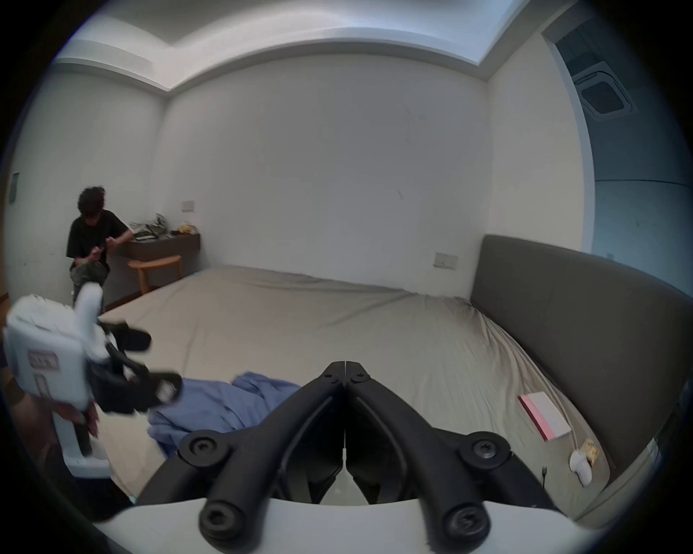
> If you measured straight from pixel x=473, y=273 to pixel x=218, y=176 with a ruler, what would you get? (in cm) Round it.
About 214 cm.
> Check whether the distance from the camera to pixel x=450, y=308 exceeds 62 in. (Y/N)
N
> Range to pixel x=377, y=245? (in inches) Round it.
That's 54 in.
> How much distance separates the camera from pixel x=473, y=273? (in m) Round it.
1.32 m, roughly.
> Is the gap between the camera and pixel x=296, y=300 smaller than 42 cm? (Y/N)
N
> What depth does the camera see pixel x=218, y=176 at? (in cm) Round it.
134 cm, roughly.
